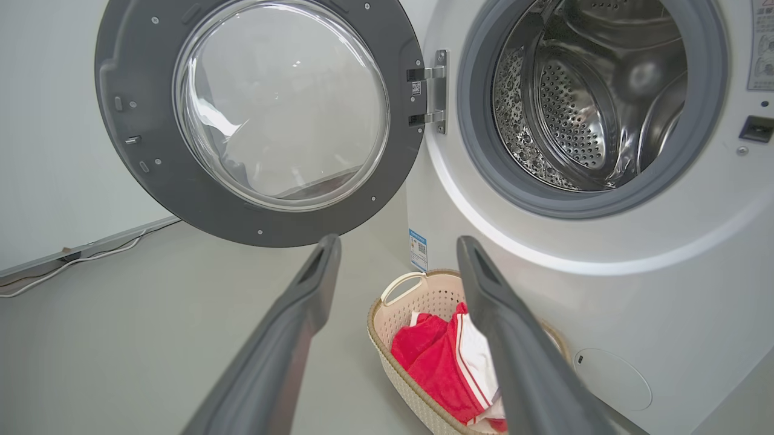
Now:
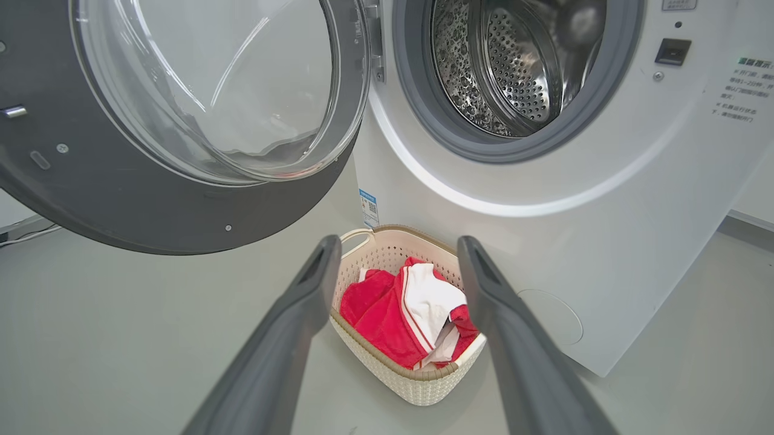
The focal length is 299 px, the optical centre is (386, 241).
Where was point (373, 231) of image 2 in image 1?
[426, 274]
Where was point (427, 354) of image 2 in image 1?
[483, 410]
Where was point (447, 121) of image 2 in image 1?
[506, 171]
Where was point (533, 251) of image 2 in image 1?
[599, 309]
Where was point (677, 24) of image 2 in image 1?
[763, 103]
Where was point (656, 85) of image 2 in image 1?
[740, 159]
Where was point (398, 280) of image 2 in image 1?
[452, 327]
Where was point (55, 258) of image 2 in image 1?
[122, 279]
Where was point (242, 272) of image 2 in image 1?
hidden
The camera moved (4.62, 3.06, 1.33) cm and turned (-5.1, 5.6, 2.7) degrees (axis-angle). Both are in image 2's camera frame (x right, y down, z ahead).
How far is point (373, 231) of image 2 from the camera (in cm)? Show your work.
Match in image 1: (426, 274)
Lens distortion: small
Without the rotation = (426, 274) rotated by (5.1, -5.6, -2.7) degrees = (397, 246)
Parallax in x = 397 - 373 = 24 px
Pixels from centre = 397 - 386 = 11 px
Depth = (focal length × move right - pixels from centre × move ahead) / parallax = (299 × 4.62 - 11 × 1.33) / 24 = (1381.38 - 14.63) / 24 = 1366.75 / 24 = 56.9 cm
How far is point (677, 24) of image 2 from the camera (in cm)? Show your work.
Match in image 1: (763, 103)
Lens distortion: too large to triangulate
Depth ≈ 23.6 cm
